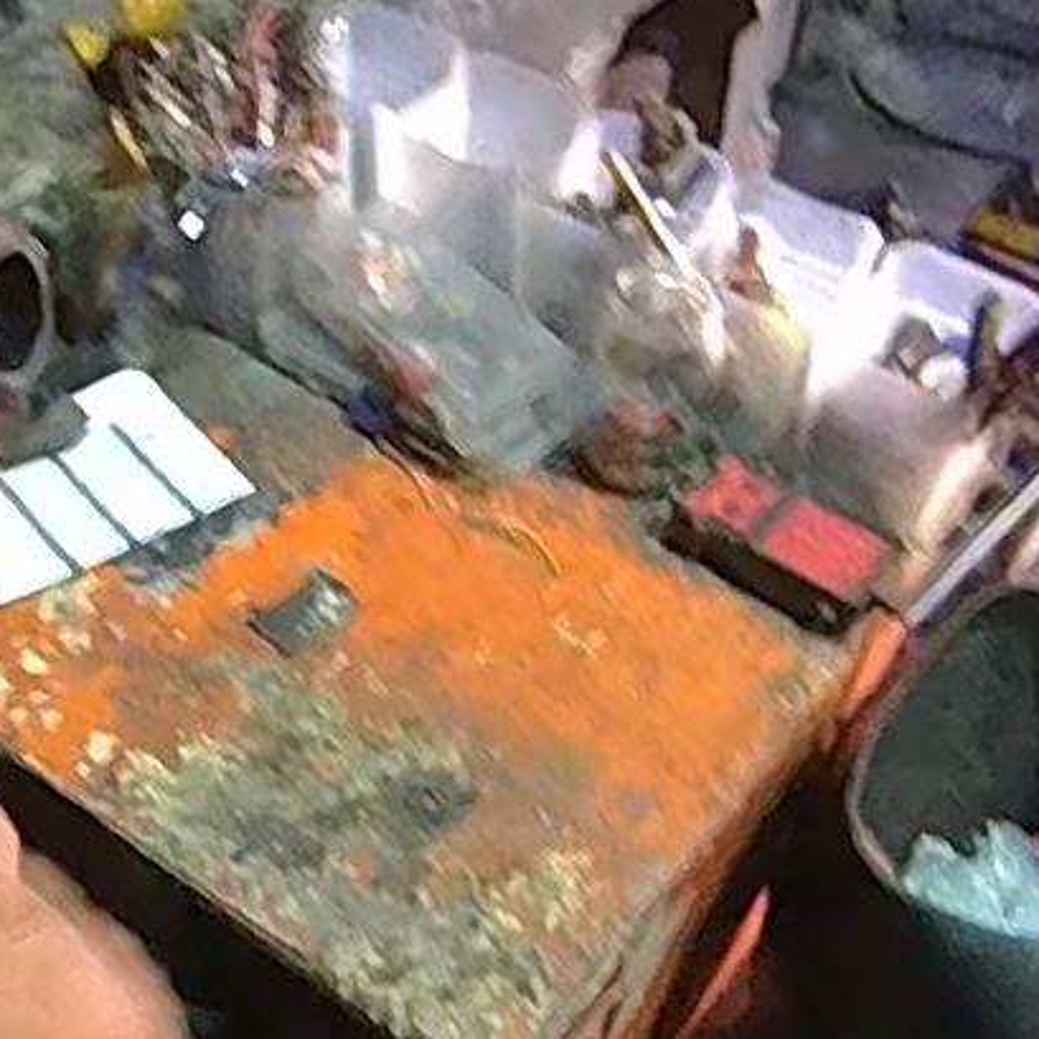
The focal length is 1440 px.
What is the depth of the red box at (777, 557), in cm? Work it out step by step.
Opposite edges: (684, 493), (875, 602)
Actual size ≈ 10.8 cm
Size in pixels = √((875 - 684)² + (602 - 493)²) = 220 px
Depth = focal length · actual size / size in pixels = 1440 · 10.8 / 220 = 70.7 cm
